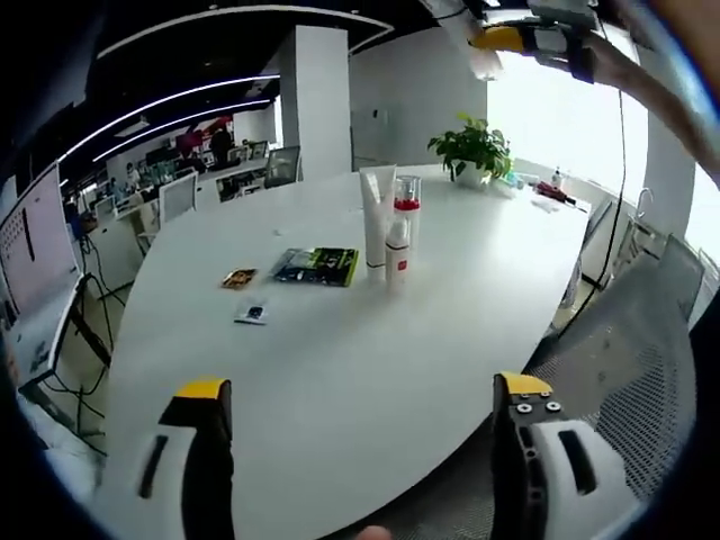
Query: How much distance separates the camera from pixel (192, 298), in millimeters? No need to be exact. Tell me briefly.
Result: 366 mm.
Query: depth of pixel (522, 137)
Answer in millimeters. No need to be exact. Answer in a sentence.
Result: I'd estimate 1719 mm.
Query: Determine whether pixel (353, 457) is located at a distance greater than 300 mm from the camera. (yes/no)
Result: No.
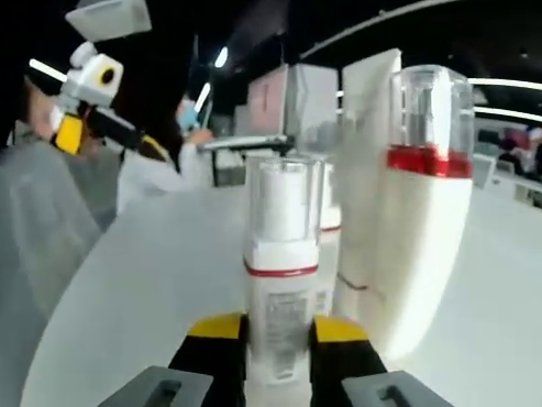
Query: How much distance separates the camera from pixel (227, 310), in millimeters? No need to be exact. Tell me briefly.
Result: 173 mm.
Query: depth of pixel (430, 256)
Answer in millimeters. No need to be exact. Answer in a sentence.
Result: I'd estimate 86 mm.
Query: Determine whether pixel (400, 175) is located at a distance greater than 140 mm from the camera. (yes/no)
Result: No.
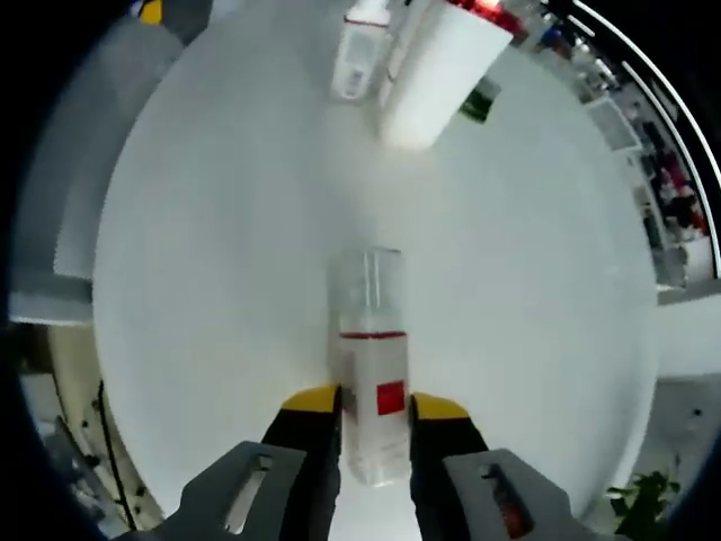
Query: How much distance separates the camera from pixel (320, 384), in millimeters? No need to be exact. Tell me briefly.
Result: 120 mm.
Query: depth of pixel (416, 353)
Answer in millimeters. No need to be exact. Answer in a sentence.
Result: I'd estimate 135 mm.
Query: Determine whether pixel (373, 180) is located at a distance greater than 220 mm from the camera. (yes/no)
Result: No.
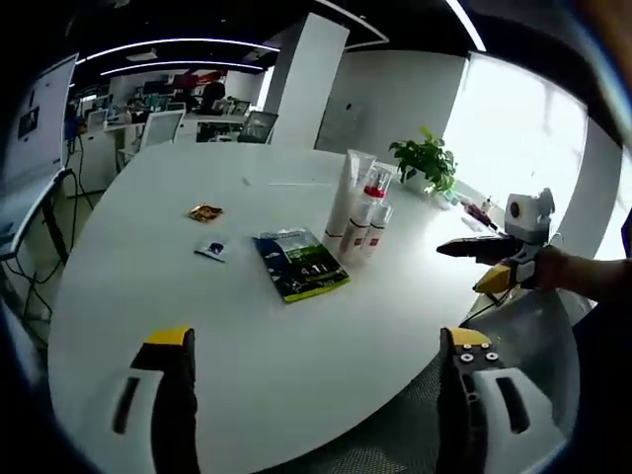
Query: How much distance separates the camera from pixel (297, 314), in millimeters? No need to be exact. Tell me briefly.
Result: 257 mm.
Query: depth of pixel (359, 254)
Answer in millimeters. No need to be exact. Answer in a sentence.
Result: I'd estimate 362 mm.
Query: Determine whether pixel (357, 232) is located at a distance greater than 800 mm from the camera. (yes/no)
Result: No.
